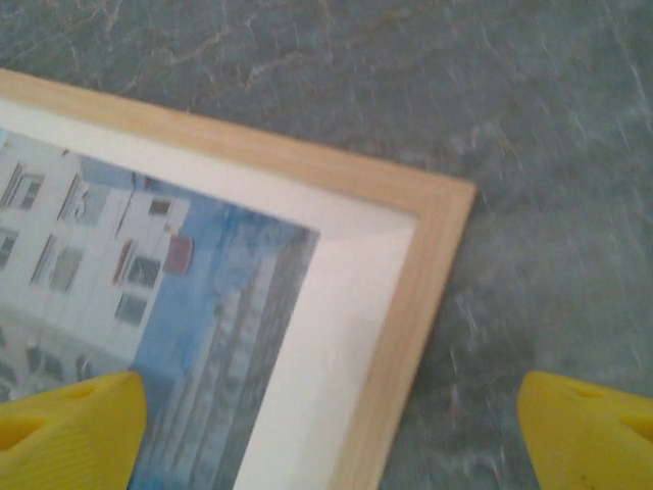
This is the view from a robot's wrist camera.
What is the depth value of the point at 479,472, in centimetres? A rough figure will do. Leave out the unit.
18
